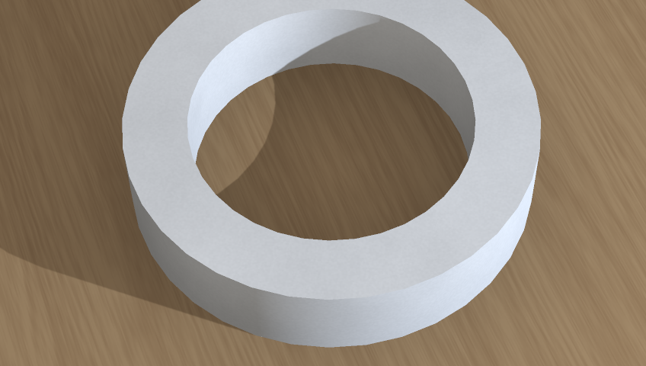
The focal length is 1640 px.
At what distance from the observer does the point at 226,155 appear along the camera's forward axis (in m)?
0.456

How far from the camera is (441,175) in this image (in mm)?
451

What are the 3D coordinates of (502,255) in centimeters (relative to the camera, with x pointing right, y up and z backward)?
(4.7, -1.9, -42.7)

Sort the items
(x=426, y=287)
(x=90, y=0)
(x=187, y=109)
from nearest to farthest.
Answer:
(x=426, y=287) → (x=187, y=109) → (x=90, y=0)

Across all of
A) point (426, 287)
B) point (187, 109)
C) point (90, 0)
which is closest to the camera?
point (426, 287)

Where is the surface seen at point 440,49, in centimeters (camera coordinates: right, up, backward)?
(3.2, 3.6, -44.6)

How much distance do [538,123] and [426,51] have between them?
0.041 metres

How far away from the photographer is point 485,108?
43.4cm

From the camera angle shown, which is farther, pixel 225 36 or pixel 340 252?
pixel 225 36

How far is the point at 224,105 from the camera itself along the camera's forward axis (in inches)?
18.30

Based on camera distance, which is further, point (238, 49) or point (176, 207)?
point (238, 49)

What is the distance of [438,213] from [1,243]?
4.67 inches

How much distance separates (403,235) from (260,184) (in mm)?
55

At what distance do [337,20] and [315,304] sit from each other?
0.305 ft

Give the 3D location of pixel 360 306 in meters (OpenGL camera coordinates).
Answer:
(0.009, -0.031, -0.405)

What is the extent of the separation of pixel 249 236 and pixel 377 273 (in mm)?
34

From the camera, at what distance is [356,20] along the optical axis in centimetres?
45.7

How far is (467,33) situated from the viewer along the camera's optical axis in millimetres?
448

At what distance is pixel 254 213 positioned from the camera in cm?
44.5

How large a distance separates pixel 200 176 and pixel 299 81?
0.060m

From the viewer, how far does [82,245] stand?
1.441 ft

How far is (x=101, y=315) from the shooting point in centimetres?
42.7

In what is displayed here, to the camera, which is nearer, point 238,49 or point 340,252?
point 340,252
